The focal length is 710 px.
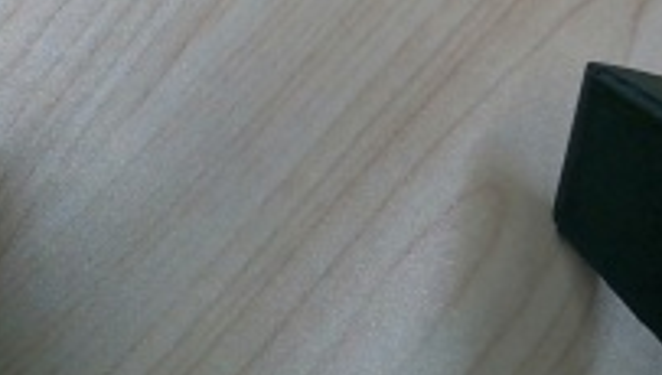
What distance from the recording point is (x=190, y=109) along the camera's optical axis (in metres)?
0.107

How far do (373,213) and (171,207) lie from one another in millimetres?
30

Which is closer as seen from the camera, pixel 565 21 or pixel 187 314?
pixel 187 314

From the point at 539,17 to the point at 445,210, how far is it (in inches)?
1.52

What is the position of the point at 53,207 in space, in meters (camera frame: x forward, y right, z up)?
(0.099, -0.040, -0.003)

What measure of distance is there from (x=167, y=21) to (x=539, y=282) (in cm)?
6.9

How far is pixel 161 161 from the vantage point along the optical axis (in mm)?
104

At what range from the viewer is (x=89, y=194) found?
0.331ft

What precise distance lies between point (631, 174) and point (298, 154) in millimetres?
44

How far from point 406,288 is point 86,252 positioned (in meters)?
0.046

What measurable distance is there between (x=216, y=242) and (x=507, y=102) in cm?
5.1

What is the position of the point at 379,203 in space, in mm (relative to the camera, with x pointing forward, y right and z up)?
(108, 7, -2)

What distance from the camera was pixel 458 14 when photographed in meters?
0.120

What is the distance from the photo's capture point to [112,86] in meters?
0.106

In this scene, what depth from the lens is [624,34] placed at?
0.408 feet

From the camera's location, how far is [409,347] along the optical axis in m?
0.103

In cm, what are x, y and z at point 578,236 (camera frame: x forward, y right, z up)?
(10.2, 3.2, -0.6)

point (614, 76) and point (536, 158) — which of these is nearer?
point (614, 76)

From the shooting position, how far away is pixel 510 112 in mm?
116

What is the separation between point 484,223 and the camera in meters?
0.110

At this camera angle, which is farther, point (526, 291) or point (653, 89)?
point (526, 291)
